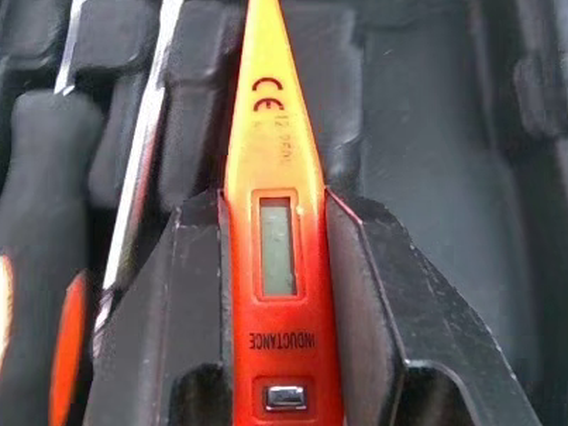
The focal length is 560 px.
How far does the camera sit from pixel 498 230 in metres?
0.12

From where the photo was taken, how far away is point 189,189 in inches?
4.38

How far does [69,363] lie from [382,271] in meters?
0.07

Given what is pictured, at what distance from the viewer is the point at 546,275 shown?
0.373ft

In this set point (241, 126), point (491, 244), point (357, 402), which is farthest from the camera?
point (491, 244)

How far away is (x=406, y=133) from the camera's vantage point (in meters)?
0.13

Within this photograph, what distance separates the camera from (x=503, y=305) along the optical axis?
0.12 meters

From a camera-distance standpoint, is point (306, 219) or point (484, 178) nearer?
point (306, 219)

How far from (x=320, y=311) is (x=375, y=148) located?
53 mm

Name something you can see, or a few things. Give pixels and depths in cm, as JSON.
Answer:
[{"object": "slim screwdriver", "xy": [267, 193], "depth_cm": 9.3}]

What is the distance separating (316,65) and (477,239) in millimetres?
50

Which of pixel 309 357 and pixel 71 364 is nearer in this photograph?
pixel 309 357

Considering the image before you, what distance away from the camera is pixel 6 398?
0.318 feet

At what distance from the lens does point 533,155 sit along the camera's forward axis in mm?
117

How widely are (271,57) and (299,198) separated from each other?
1.14 inches

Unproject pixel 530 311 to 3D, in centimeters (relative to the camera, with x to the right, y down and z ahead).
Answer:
(4.8, 1.9, 11.6)

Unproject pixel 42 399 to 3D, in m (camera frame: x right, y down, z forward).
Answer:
(-0.044, 0.034, 0.100)

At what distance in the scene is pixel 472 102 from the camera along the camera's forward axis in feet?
0.43
